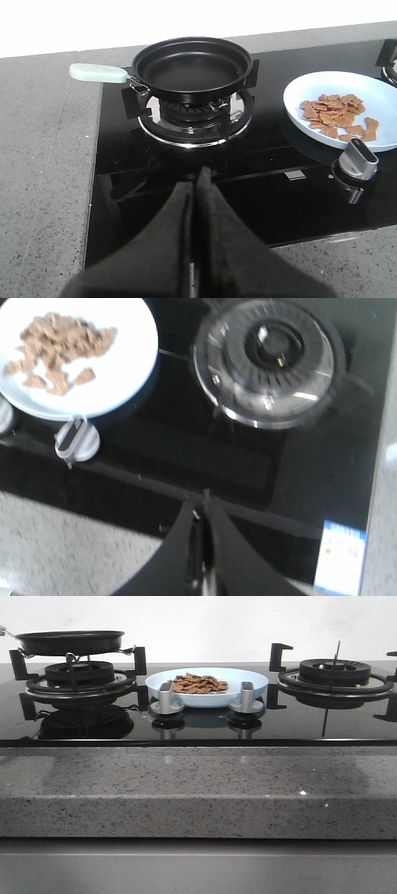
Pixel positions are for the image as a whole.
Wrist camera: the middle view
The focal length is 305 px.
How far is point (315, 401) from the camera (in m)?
0.353
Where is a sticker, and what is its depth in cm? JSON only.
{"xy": [340, 556], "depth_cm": 31.5}
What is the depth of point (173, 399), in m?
0.352
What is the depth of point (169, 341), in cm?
37.3
